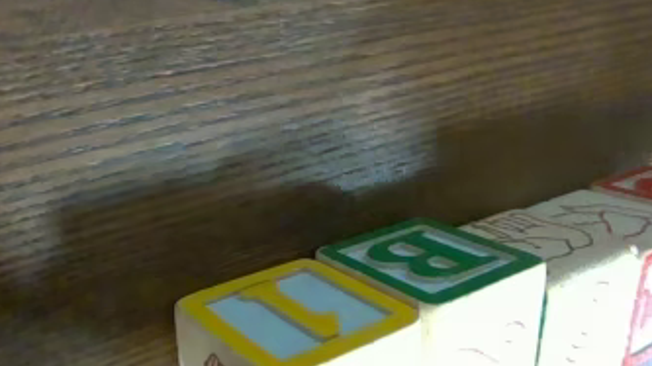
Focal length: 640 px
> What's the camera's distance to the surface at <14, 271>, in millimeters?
86 millimeters
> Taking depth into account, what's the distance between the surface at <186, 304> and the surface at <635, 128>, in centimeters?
14.7 centimeters
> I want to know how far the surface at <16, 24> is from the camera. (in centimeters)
8.0 centimeters
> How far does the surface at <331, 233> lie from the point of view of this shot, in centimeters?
12.6 centimeters
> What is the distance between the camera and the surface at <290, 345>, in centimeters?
9.0 centimeters
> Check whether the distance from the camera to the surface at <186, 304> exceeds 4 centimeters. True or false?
true
